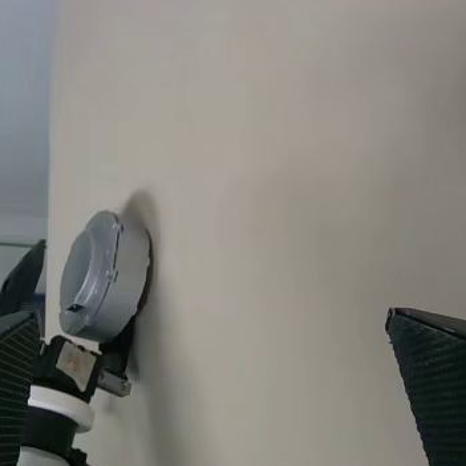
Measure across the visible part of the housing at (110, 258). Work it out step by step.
Physical size ≈ 8.9 cm
Endpoints: (90, 341), (122, 214)
Apparent size = √((122 − 90)² + (341 − 214)²) = 131 px
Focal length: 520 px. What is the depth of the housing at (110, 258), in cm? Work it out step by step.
Distance from the camera = focal length × physical size ÷ apparent size = 520 × 8.9 ÷ 131 = 35.3 cm
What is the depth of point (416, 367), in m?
0.091
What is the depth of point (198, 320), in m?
0.289
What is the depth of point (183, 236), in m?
0.309
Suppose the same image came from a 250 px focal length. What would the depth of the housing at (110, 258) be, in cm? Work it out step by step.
Distance from the camera = focal length × physical size ÷ apparent size = 250 × 8.9 ÷ 131 = 17.0 cm
